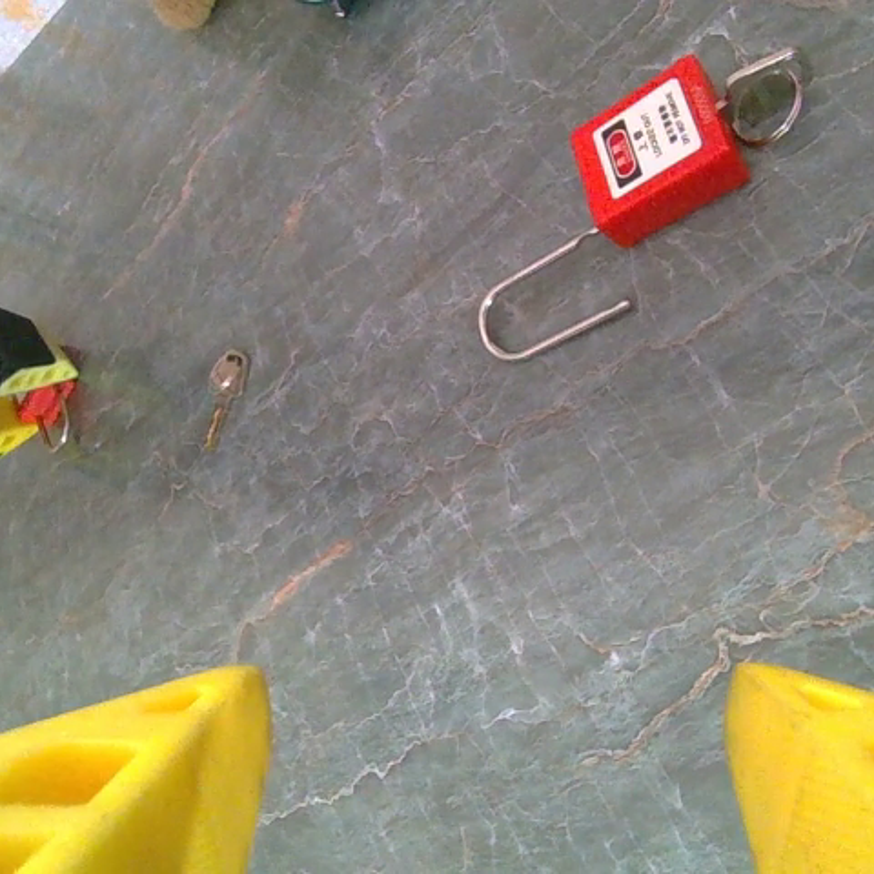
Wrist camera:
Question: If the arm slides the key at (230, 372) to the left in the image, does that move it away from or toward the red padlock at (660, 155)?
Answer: Away from.

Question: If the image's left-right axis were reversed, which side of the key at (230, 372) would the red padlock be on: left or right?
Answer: Left.

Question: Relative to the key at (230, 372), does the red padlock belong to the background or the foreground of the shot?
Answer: The foreground.

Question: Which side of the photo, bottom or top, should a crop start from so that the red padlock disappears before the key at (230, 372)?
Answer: Top.

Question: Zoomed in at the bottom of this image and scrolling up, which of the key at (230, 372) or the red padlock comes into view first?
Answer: The key.

